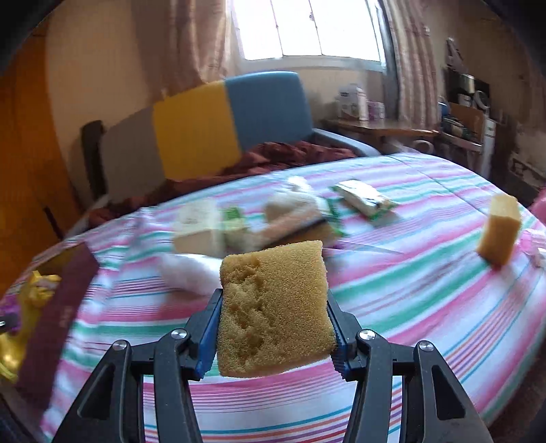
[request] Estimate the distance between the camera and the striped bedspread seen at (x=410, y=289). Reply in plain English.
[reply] About 0.161 m from the camera.
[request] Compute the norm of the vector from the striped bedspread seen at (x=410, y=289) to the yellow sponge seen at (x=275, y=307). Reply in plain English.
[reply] Estimated: 0.146 m.
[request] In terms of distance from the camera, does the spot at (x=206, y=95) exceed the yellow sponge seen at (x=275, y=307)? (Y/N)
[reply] Y.
